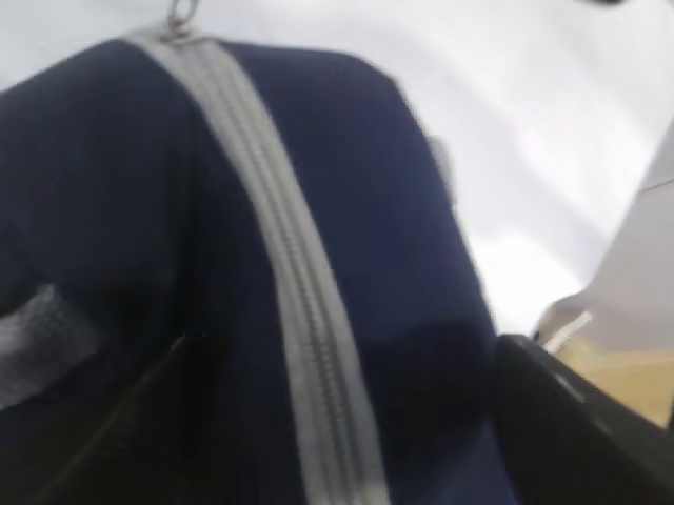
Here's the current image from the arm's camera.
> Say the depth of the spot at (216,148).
about 10.3 centimeters
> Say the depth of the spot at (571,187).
about 47.8 centimeters
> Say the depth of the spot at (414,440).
about 10.1 centimeters
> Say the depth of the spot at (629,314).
about 122.9 centimeters
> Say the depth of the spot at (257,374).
about 9.6 centimeters
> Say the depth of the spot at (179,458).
about 10.8 centimeters
